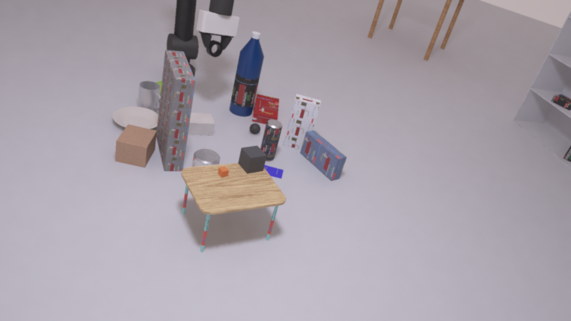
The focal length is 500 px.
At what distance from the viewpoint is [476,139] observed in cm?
220.0

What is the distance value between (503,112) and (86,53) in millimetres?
2003

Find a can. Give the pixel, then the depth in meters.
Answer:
[271, 138], 1.606 meters

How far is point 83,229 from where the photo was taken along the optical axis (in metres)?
1.210

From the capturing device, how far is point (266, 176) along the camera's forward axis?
52.34 inches

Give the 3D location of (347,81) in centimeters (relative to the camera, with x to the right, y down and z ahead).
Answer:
(30.2, -38.5, 243.5)

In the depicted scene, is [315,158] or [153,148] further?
[315,158]

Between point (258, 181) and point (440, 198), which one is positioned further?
point (440, 198)

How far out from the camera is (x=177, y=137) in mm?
1428

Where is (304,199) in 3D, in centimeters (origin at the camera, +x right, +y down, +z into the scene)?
(5.9, 11.7, 152.6)

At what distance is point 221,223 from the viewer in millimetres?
1342

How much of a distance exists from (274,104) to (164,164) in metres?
0.607

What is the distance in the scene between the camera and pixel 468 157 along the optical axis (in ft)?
6.650

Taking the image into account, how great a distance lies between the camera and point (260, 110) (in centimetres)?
187.5

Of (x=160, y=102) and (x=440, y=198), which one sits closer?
(x=160, y=102)

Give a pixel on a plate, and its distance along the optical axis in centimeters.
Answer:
[136, 117], 169.4 centimeters

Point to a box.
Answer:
(136, 146)

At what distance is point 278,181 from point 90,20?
1.383 meters

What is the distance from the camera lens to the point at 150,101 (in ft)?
5.653

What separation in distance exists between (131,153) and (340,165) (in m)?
0.650
